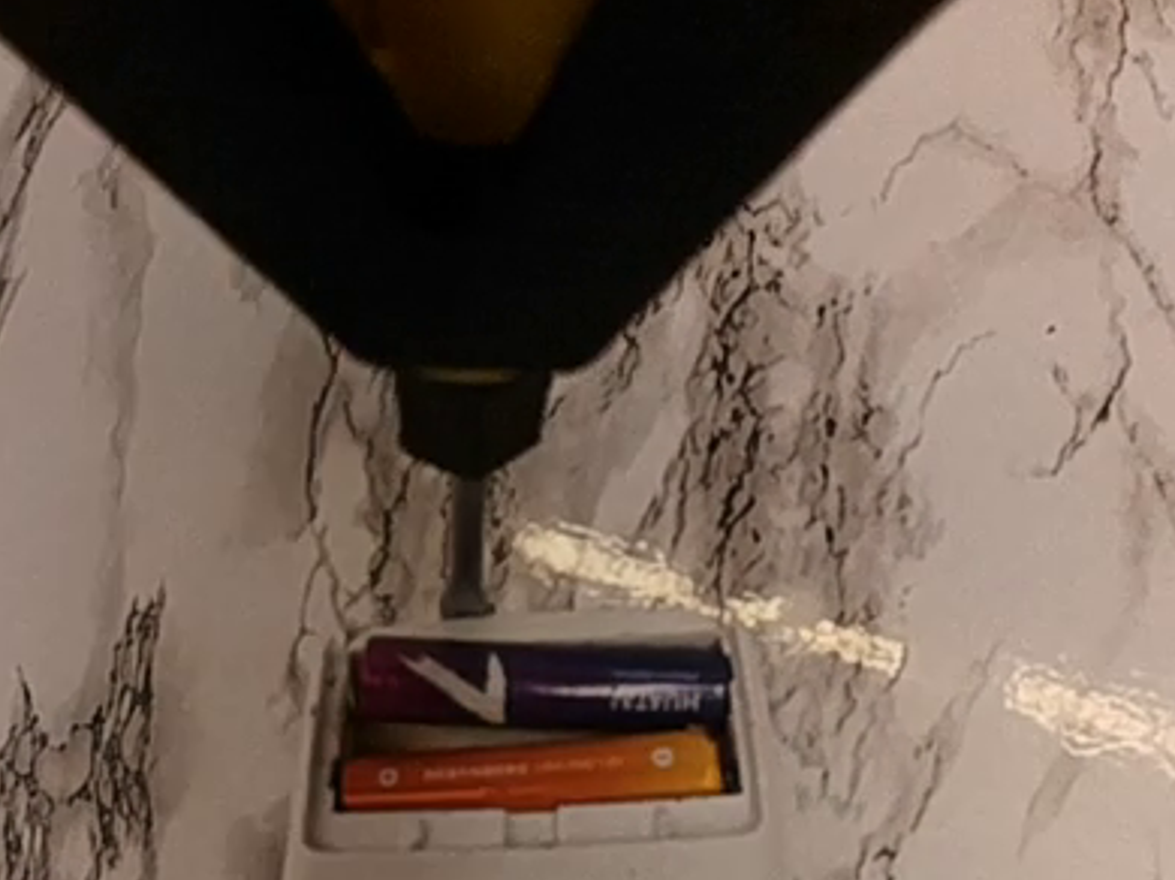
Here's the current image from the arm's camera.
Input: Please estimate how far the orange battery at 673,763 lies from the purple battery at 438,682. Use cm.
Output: 2.8
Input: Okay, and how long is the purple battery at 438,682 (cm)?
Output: 4.3
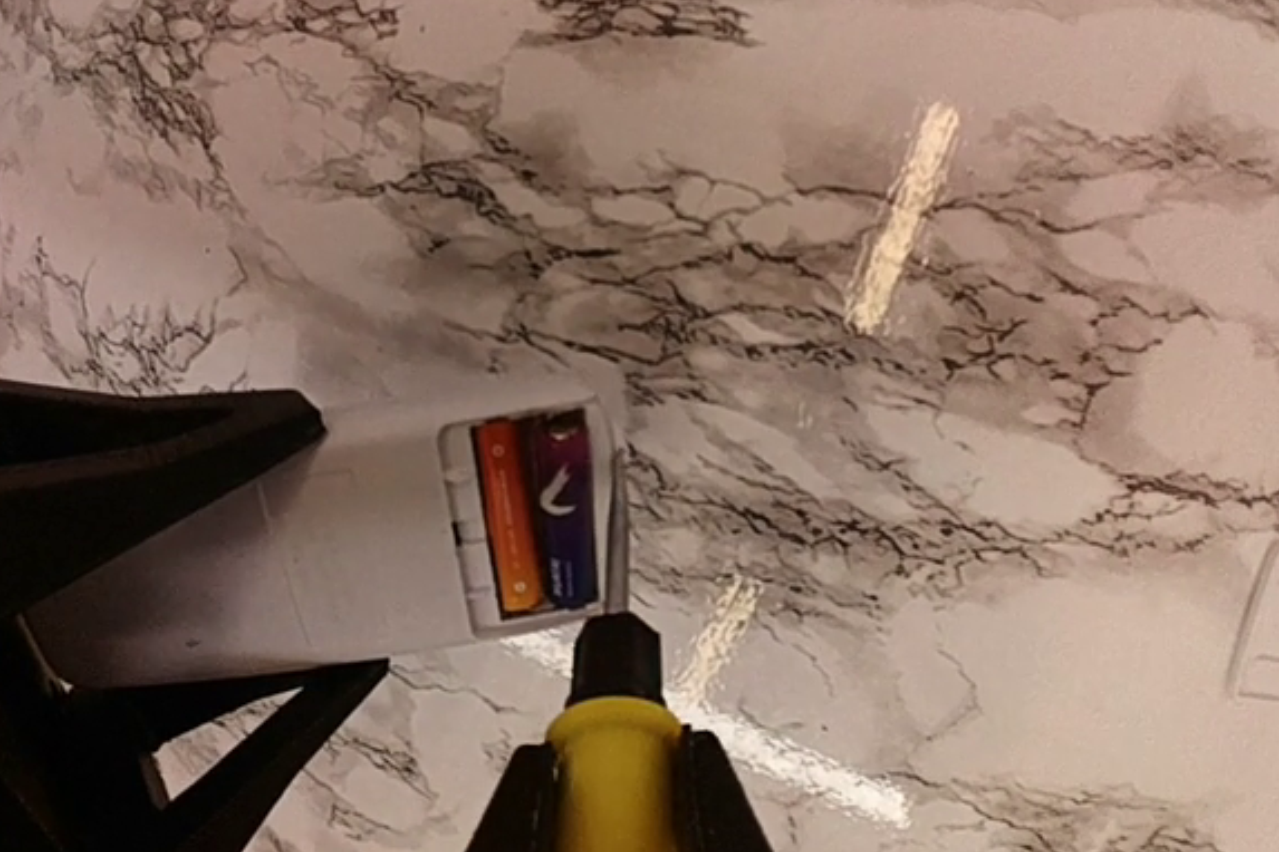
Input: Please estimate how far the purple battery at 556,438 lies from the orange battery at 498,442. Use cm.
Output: 1.1
